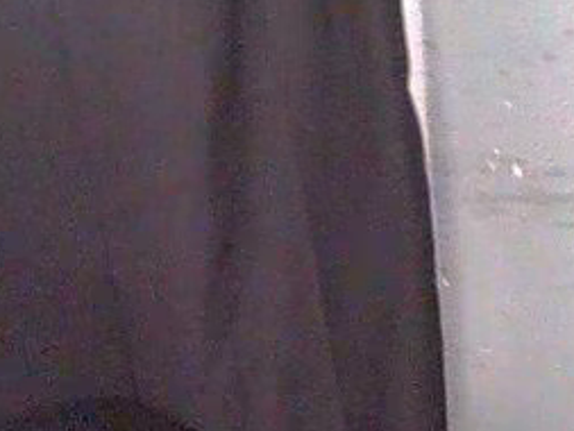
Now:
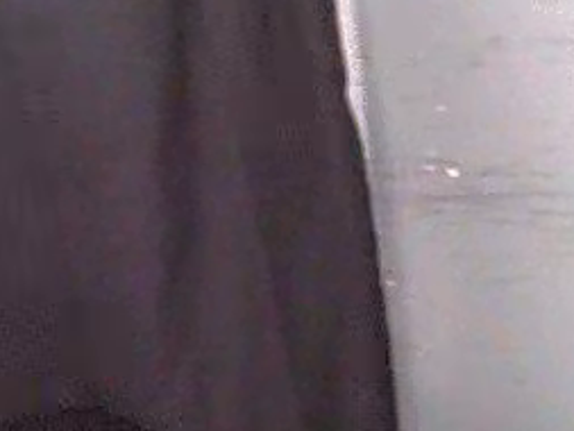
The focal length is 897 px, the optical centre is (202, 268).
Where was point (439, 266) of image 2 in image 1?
[497, 269]
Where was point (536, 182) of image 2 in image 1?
out of view
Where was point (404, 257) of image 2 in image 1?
[461, 257]
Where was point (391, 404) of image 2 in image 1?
[440, 410]
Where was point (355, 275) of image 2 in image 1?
[408, 274]
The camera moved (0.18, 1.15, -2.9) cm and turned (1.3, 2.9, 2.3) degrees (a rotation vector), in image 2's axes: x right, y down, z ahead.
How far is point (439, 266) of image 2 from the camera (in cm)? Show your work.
In image 1: (497, 269)
Lens distortion: small
With the camera's turn undone = (497, 269) rotated by (-1.3, -2.9, -2.3) degrees = (448, 278)
Disparity in y = 278 - 266 = 12 px
Pixels from centre = 278 - 268 = 10 px
Depth = (focal length * move down - pixels from centre * move ahead) / disparity = (897 * 1.15 - 10 * (-2.9)) / 12 = (1031.55 - (-29)) / 12 = 1060.55 / 12 = 88.4 cm
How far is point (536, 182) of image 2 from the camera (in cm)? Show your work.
In image 1: out of view, so can't triangulate
Depth ≈ 77.5 cm
